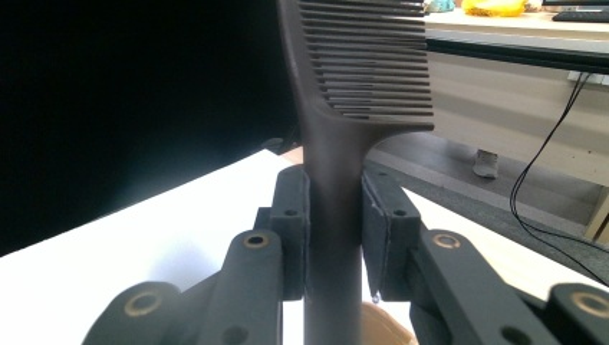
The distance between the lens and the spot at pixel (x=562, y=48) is seventy-seven centimetres.
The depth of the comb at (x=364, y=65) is ten centimetres.
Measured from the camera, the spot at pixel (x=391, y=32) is ten centimetres away.
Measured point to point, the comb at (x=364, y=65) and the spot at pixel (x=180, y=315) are eight centimetres apart.
